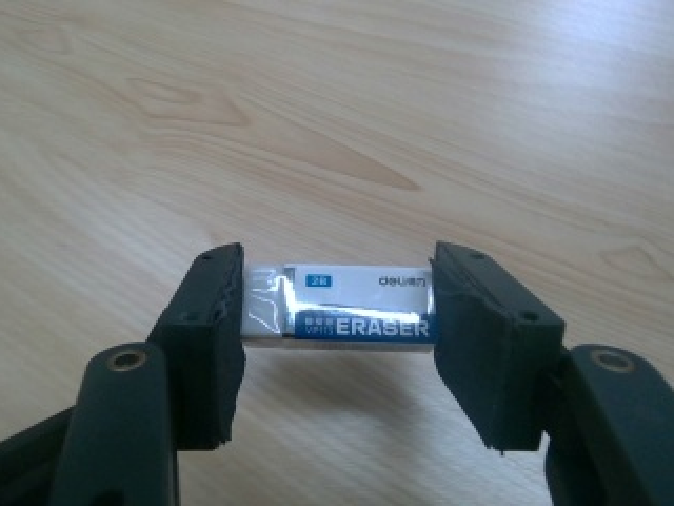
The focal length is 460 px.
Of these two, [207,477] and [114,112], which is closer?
[207,477]

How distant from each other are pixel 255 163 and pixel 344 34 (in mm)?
81

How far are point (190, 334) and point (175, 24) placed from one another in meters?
0.193

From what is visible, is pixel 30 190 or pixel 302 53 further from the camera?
pixel 302 53

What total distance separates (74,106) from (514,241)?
18.2cm

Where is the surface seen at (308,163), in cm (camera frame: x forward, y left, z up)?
(17.3, 1.1, 3.4)

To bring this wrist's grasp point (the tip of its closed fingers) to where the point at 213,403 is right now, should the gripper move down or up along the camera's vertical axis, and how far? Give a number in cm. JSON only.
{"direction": "down", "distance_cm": 1.8}

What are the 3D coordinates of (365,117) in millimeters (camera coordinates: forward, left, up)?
(184, -11, 54)

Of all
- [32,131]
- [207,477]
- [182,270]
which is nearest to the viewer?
[207,477]

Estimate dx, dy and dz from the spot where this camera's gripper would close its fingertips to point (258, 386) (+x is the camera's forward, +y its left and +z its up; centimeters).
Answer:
(2.1, 2.3, -3.3)

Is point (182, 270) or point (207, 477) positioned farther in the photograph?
point (182, 270)

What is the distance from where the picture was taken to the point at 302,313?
0.088 meters

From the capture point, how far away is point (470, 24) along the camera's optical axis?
21.2cm

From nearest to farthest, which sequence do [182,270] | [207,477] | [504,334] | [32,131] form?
[504,334]
[207,477]
[182,270]
[32,131]

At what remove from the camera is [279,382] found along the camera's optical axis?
13.4cm

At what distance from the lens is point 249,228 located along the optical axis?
0.159 meters

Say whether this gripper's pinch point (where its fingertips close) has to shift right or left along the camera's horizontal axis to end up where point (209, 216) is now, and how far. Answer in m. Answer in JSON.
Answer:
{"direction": "left", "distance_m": 0.045}

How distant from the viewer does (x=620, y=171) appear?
0.174 m

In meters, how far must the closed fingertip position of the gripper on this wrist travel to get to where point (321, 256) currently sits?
0.042

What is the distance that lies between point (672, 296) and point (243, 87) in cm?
17.1

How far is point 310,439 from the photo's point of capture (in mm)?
128

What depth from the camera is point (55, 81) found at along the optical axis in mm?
191

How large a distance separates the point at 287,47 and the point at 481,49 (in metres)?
0.085

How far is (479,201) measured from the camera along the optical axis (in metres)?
0.166

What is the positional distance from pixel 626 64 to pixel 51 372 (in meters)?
0.247

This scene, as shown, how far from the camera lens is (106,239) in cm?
15.5

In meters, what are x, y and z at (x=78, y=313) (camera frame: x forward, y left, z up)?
(0.142, 0.084, -0.020)
